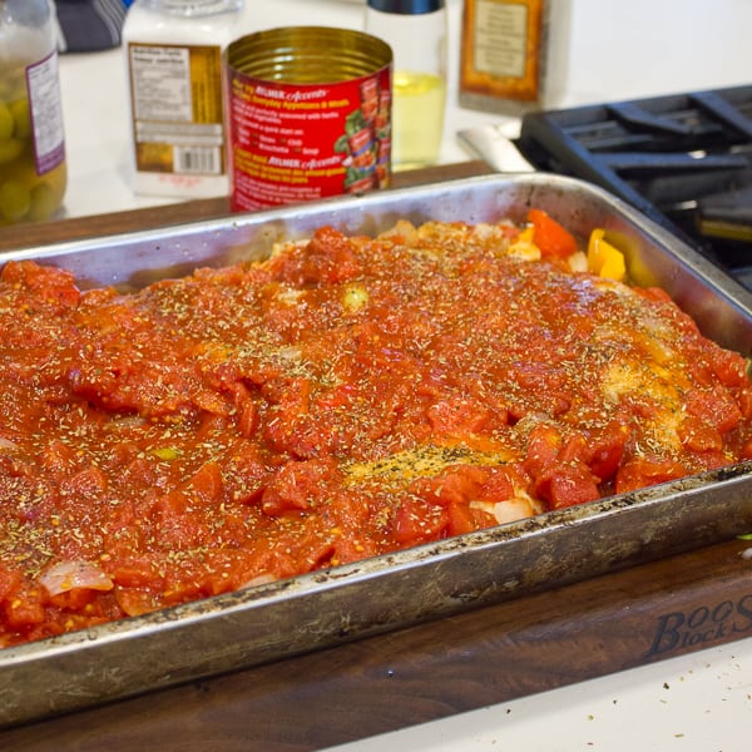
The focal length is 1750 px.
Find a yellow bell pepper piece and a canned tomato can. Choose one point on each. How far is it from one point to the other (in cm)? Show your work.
Yellow bell pepper piece: at (604, 257), depth: about 92.1 cm
Canned tomato can: at (307, 115), depth: about 90.3 cm
Offset across the image: about 17.2 cm
Depth offset = 92.1 - 90.3 = 1.8 cm
Total distance = sqrt(offset across the image^2 + depth offset^2) = sqrt(17.2^2 + 1.8^2) = 17.3 cm
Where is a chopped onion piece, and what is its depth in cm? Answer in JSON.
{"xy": [74, 577], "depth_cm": 71.6}
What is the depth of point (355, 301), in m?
0.869
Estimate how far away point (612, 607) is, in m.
0.731
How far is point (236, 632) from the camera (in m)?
0.686
